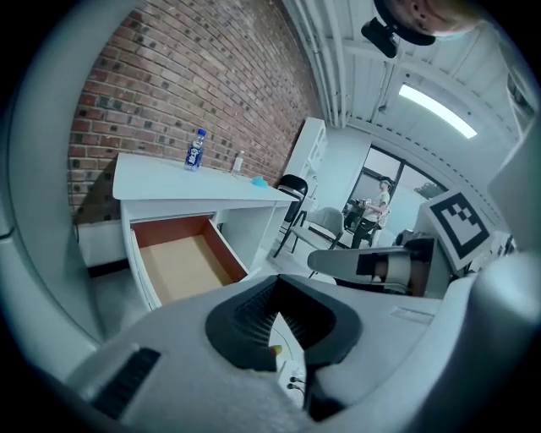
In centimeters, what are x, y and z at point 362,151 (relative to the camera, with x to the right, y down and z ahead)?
(199.6, -134.3, 241.6)

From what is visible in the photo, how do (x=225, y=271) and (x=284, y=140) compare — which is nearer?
(x=225, y=271)

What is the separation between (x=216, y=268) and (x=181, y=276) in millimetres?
138

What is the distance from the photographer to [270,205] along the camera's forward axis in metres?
0.90

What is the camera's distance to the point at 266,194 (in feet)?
2.61

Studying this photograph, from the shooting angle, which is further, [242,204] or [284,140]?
[284,140]

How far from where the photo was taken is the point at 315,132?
1.64m

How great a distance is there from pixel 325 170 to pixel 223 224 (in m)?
2.54

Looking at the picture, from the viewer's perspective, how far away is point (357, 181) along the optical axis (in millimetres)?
2727

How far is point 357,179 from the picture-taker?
2.71 meters

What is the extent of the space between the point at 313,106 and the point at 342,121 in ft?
2.96

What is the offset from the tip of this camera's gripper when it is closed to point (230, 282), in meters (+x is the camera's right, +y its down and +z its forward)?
(-0.175, 0.222, 0.325)

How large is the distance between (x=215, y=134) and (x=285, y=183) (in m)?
1.18

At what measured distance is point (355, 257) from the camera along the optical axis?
0.325 feet

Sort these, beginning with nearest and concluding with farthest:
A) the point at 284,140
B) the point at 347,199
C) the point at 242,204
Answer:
1. the point at 242,204
2. the point at 284,140
3. the point at 347,199

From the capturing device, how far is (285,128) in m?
1.48

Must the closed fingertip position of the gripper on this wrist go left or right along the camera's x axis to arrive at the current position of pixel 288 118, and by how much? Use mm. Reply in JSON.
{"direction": "right", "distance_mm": 175}

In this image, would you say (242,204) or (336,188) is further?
(336,188)

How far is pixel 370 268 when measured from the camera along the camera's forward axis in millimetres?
86

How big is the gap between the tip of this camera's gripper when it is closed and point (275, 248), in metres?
1.59

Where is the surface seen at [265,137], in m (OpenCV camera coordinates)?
(-0.091, -0.798, 1.274)

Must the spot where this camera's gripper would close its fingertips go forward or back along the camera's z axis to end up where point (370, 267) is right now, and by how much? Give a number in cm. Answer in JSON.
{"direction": "back", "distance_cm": 2.3}

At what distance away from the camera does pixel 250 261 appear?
1.07m

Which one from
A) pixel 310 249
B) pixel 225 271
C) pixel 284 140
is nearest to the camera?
pixel 225 271

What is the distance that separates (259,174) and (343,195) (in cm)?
208.6

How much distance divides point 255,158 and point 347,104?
100.08 inches

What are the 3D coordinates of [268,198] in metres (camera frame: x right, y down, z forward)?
(-0.032, -0.069, 0.697)
